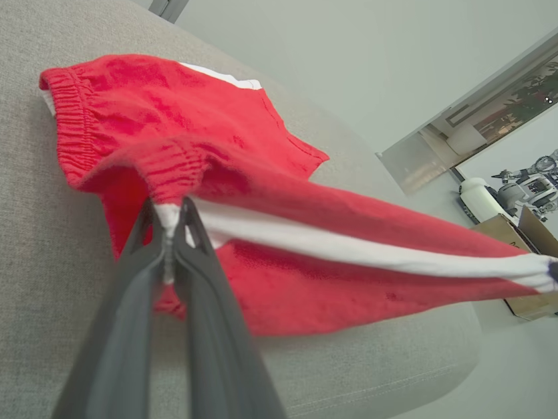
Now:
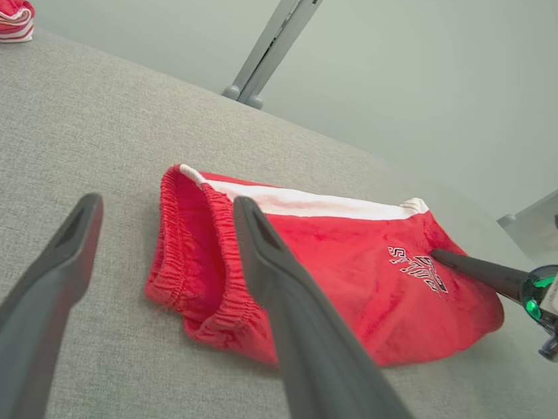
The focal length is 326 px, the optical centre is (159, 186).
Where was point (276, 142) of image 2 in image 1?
[187, 46]
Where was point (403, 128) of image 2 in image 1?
[297, 69]
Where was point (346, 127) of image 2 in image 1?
[250, 65]
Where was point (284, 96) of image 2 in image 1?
[196, 29]
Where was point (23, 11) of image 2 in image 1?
out of view
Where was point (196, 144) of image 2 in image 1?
[109, 29]
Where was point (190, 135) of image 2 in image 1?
[102, 21]
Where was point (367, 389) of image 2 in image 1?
on the gripper
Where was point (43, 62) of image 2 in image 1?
out of view
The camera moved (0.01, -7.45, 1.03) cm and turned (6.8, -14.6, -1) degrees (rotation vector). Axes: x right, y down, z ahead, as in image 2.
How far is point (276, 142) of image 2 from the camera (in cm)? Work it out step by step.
Same point in image 1: (187, 46)
Lens distortion: small
Without the rotation = (187, 46) rotated by (-6.8, 14.6, 1) degrees = (274, 85)
Parallax in y = 85 − 142 = -57 px
Pixels from centre = 85 − 186 = -101 px
Depth = (focal length × move down − pixels from centre × move ahead) ÷ parallax = (326 × (-7.45) − (-101) × 1.03) ÷ (-57) = (-2428.7 − (-104.03)) ÷ (-57) = -2324.67 ÷ (-57) = 40.8 cm
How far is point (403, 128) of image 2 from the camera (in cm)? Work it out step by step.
Same point in image 1: (297, 69)
Lens distortion: small
Without the rotation = (297, 69) rotated by (-6.8, 14.6, 1) degrees = (404, 100)
Parallax in y = 100 − 128 = -28 px
Pixels from centre = 100 − 186 = -86 px
Depth = (focal length × move down − pixels from centre × move ahead) ÷ parallax = (326 × (-7.45) − (-86) × 1.03) ÷ (-28) = (-2428.7 − (-88.58)) ÷ (-28) = -2340.12 ÷ (-28) = 83.6 cm
